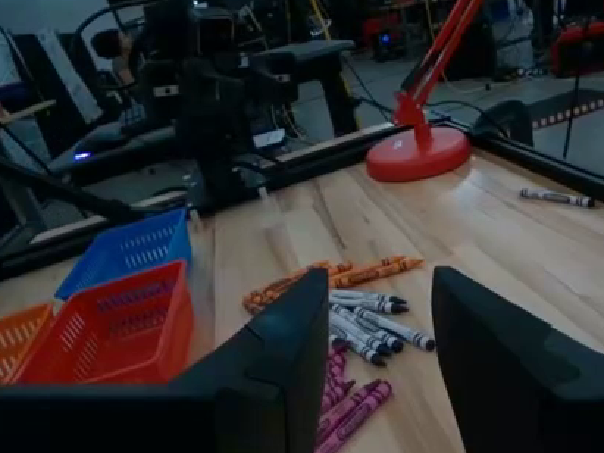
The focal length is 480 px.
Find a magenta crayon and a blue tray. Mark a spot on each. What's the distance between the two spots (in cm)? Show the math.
Magenta crayon: at (376, 397), depth: about 30.3 cm
Blue tray: at (147, 243), depth: about 58.7 cm
Gap in the image plane: about 27.1 cm
Depth gap = 58.7 - 30.3 = 28.4 cm
Straight-line distance = sqrt(gap in the image plane^2 + depth gap^2) = sqrt(27.1^2 + 28.4^2) = 39.3 cm
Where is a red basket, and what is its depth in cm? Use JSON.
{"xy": [115, 339], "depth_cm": 44.7}
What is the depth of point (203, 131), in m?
0.677
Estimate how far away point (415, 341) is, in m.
0.342
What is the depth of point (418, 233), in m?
0.497
